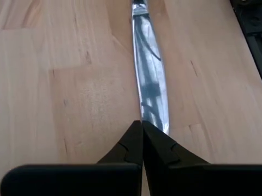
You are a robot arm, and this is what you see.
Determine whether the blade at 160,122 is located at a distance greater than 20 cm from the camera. nope
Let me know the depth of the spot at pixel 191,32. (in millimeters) about 133 mm
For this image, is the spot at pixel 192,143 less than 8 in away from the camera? yep
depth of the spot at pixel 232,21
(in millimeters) about 142 mm
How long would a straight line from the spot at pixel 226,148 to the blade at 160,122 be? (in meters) about 0.048 m
